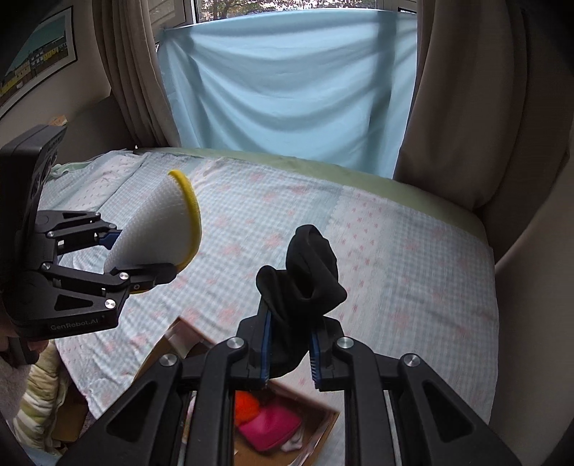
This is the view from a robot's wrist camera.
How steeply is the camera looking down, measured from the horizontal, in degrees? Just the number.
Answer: 51
